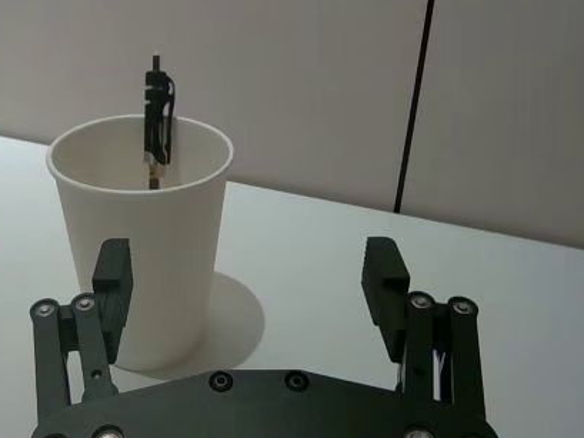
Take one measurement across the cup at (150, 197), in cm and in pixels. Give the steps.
Real size ≈ 12.7 cm
Endpoints: (129, 115), (191, 350)
Size in the image = √((191 - 129)² + (350 - 115)²) = 243 px
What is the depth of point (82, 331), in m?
0.144
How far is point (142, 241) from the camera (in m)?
0.243
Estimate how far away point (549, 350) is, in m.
0.307
